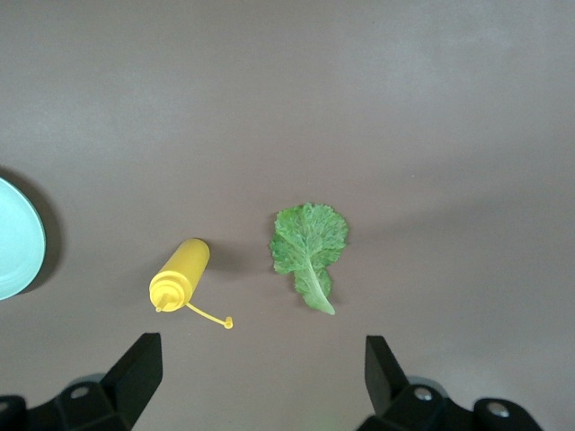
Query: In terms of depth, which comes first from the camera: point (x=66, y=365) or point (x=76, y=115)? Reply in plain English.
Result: Comparing point (x=66, y=365) and point (x=76, y=115), the smaller distance from the camera belongs to point (x=76, y=115).
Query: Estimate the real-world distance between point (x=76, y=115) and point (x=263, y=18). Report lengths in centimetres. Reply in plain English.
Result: A string stretched from point (x=76, y=115) to point (x=263, y=18) would measure 28.4 cm.
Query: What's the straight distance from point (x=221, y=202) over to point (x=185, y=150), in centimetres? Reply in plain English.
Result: The actual distance between point (x=221, y=202) and point (x=185, y=150) is close to 8.9 cm.
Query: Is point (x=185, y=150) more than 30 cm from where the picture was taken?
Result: yes
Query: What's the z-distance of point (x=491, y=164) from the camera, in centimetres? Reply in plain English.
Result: Seen from the camera, point (x=491, y=164) lies at a depth of 52.3 cm.
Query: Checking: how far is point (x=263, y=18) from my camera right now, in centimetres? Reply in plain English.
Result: The z-distance from the camera to point (x=263, y=18) is 45.5 cm.
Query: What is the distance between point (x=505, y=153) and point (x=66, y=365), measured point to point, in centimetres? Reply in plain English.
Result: Between point (x=505, y=153) and point (x=66, y=365), the distance is 76.5 cm.
